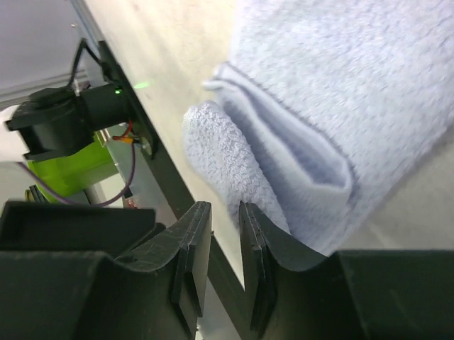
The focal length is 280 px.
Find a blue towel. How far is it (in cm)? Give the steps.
Location: (335, 88)
Edges: (211, 127), (448, 127)
Apparent size = 448 - 211 = 237 px
True size: about 10.7 cm
Distance from the camera = focal length * true size / apparent size = 280 * 10.7 / 237 = 12.6 cm
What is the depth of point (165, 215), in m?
0.553
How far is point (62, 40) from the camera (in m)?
0.623
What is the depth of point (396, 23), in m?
0.093
